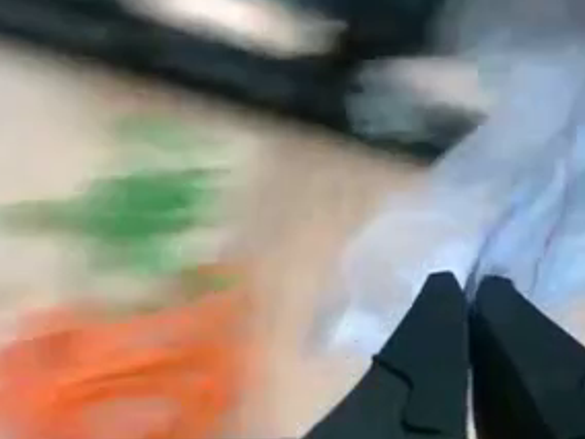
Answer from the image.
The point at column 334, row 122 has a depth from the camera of 21.5 inches.
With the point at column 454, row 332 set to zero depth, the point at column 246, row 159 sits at 16.1 inches.
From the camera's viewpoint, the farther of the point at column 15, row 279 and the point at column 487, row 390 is the point at column 15, row 279.
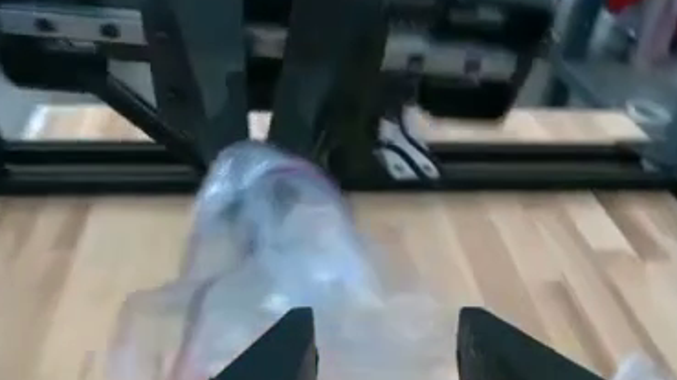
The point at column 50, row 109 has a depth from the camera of 28.2 inches.
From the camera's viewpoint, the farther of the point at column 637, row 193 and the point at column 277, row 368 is the point at column 637, row 193.
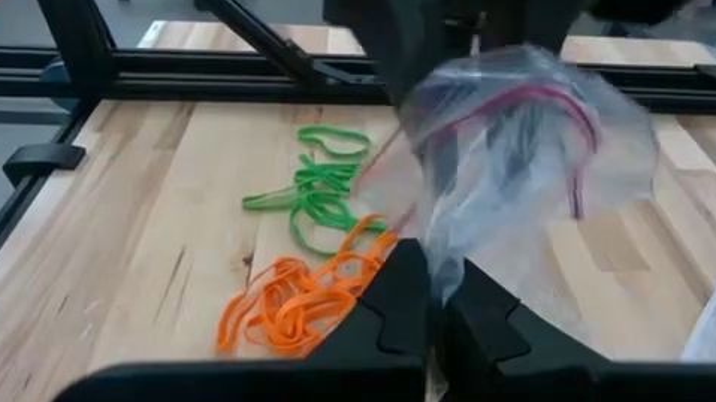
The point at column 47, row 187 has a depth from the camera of 16.3 inches.
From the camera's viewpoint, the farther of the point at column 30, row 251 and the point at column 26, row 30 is the point at column 26, row 30.
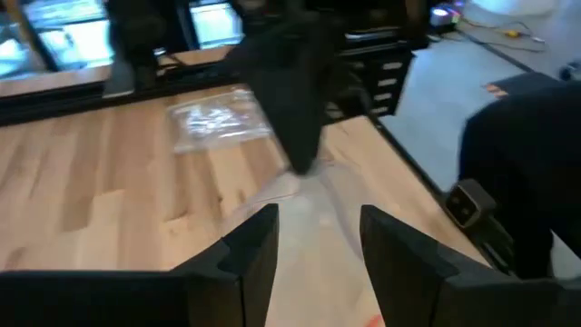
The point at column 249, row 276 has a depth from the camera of 2.4 inches.
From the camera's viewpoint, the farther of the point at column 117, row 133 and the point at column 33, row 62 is the point at column 33, row 62.
